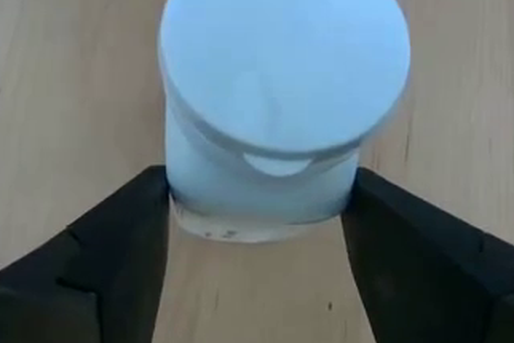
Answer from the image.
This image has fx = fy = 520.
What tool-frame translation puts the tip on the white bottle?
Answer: Right by 0.1 centimetres, then up by 3.7 centimetres, then back by 2.0 centimetres.
